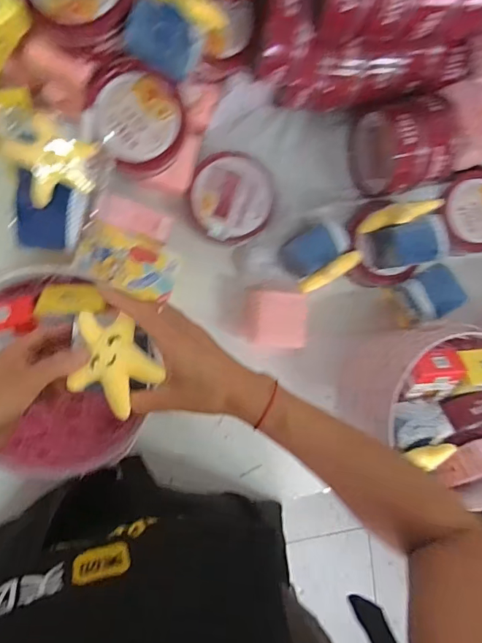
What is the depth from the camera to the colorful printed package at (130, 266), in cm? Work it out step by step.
Opposite edges: (78, 242), (174, 281)
Actual size parallel to the image plane ≈ 13.2 cm
Apparent size = √((174 − 78)² + (281 − 242)²) = 104 px
Focal length ≈ 450 px
Depth = focal length × actual size ÷ apparent size = 450 × 13.2 ÷ 104 = 57.1 cm
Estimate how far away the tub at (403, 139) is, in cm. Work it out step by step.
Opposite edges: (348, 146), (457, 145)
Actual size parallel to the image plane ≈ 15.0 cm
Apparent size = √((457 − 348)² + (146 − 145)²) = 109 px
Depth = focal length × actual size ÷ apparent size = 450 × 15.0 ÷ 109 = 61.9 cm
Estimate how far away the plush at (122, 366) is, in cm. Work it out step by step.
Opposite edges: (120, 312), (120, 420)
Actual size parallel to the image plane ≈ 9.7 cm
Apparent size = 420 − 312 = 108 px
Depth = focal length × actual size ÷ apparent size = 450 × 9.7 ÷ 108 = 40.4 cm
